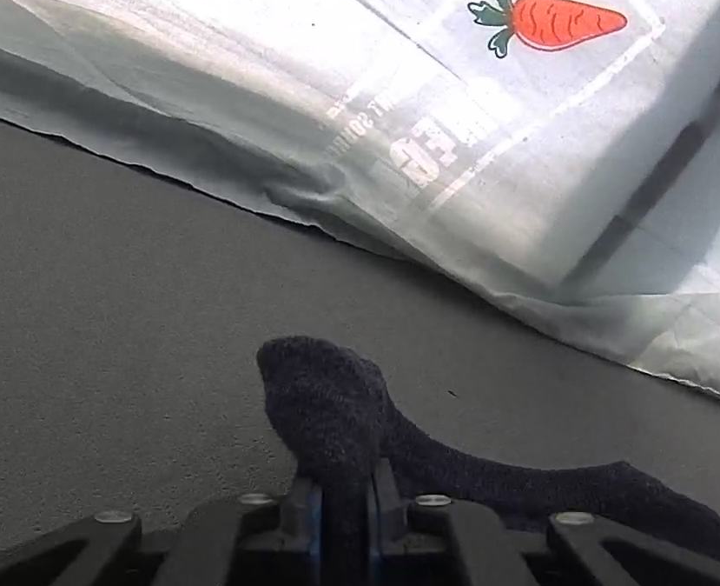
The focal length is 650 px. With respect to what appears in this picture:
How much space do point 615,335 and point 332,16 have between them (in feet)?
0.81

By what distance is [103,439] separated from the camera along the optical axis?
207mm

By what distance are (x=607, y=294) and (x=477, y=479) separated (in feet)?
0.58

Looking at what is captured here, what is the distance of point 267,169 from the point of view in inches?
13.26

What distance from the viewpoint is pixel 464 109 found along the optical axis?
324 millimetres

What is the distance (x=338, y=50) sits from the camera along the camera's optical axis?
1.032ft

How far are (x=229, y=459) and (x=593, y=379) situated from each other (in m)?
0.23

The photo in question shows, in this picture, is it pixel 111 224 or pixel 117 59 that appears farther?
pixel 117 59

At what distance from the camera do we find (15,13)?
30.3 cm

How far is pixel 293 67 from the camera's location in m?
0.32

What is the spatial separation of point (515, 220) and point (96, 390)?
0.24 m

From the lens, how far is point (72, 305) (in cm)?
23.9

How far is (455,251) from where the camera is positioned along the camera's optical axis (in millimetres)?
356

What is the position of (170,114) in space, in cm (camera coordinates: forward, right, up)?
(32.3, -9.9, 9.4)

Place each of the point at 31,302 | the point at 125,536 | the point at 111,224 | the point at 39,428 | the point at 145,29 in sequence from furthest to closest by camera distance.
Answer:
1. the point at 145,29
2. the point at 111,224
3. the point at 31,302
4. the point at 39,428
5. the point at 125,536

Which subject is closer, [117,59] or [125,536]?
[125,536]

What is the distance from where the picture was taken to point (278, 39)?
0.31m

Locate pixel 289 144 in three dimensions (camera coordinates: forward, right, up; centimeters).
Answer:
(34.2, -3.8, 8.0)

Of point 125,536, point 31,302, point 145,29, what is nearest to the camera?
point 125,536

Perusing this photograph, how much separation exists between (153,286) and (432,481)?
0.456ft

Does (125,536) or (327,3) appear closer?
(125,536)

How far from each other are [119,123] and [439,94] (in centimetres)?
16.6

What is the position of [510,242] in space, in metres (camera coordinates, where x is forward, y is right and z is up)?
(0.367, 0.086, 0.029)
